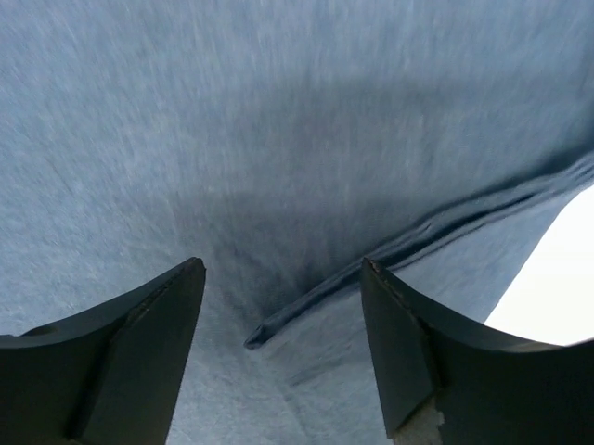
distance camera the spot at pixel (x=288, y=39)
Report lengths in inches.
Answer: about 5.3 inches
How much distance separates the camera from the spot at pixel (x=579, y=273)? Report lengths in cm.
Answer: about 16.7 centimetres
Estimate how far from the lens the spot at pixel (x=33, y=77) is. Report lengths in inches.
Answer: about 5.6 inches
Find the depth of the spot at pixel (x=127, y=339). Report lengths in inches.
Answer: about 3.2 inches
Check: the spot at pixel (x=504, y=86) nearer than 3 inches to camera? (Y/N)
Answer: N
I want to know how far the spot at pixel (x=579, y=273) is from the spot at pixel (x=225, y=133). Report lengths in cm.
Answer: about 17.2 centimetres
